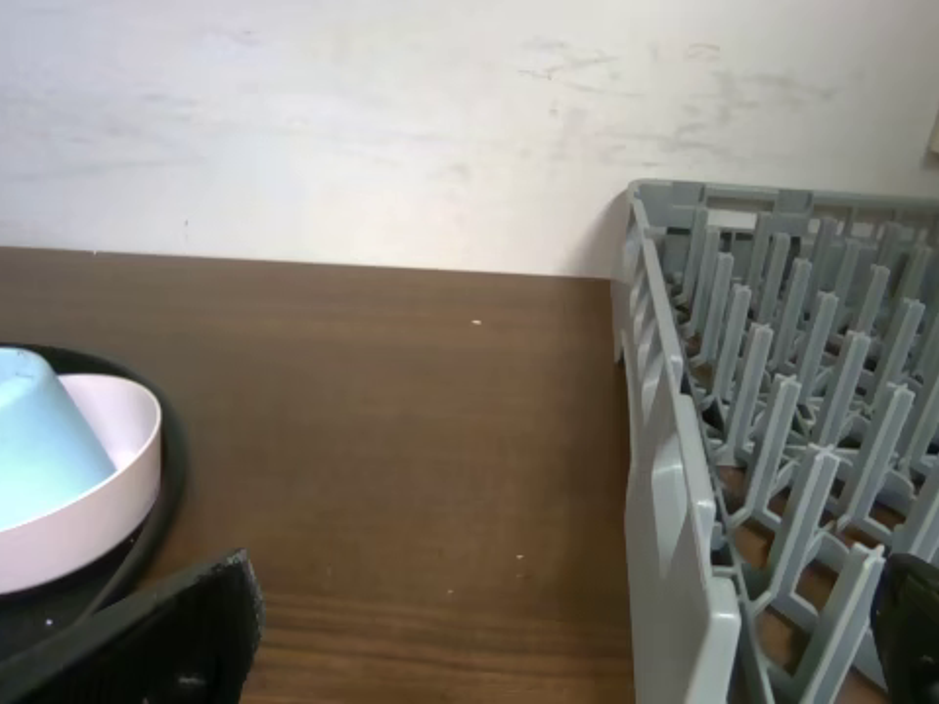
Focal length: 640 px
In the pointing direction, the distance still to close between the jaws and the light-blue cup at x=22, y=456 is 5.8 in.
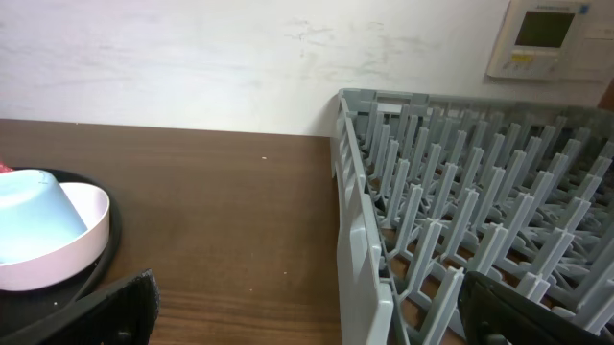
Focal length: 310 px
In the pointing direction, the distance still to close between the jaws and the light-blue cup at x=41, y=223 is 5.9 in.
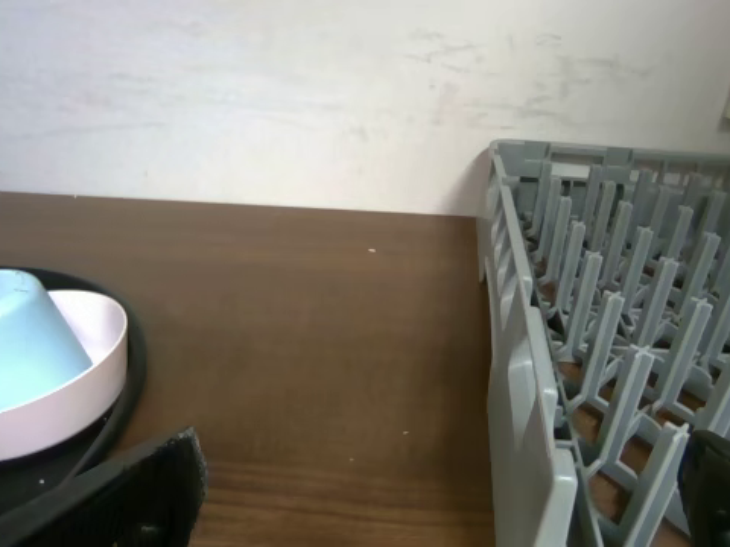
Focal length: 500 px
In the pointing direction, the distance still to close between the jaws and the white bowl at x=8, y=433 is 5.0 in.
